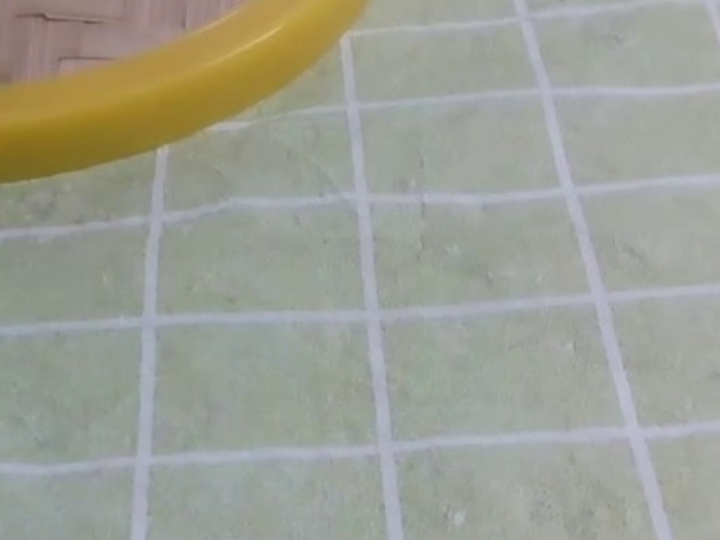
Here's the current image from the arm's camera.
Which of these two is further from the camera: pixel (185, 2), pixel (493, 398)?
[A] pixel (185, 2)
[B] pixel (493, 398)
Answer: [A]
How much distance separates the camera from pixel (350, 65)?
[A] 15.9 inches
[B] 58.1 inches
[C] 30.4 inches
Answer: [A]
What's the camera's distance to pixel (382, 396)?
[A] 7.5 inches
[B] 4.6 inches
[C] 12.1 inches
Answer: [C]
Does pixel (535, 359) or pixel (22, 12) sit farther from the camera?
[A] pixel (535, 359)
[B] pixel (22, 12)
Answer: [B]
